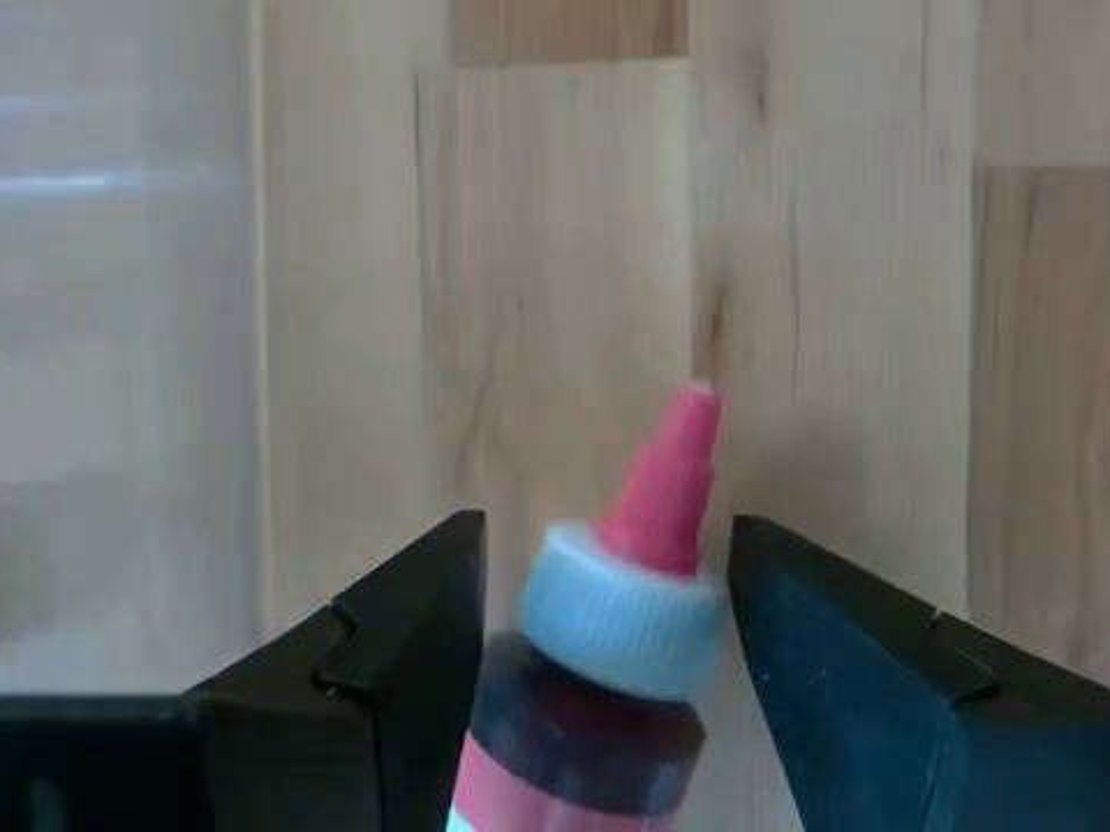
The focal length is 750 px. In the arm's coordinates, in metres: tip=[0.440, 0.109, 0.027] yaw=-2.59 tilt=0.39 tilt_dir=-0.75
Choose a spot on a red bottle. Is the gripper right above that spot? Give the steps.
Red bottle: at (586, 726)
Going straight down, the gripper lands at: (622, 553)
Gap right in the picture ≈ -0.005 m
Gap up in the picture ≈ -0.021 m
Picture right, in the arm's axes = (cos(yaw), sin(yaw)) = (cos(-2.59), sin(-2.59)) = (-0.852, -0.524)
Picture up, in the arm's axes = (-sin(yaw), cos(yaw)) = (0.524, -0.852)
Move = gap right × picture right + gap up × picture up = -0.005 × (-0.852, -0.524) + (-0.021) × (0.524, -0.852) = (-0.007, 0.021) m
New position = tip + move = (0.440, 0.109) + (-0.007, 0.021) = (0.433, 0.130) m
Length of the move = √((-0.007)² + 0.021²) = 0.022 m
Lined up (within 0.02 m)? 0.022 ≥ 0.02, so no
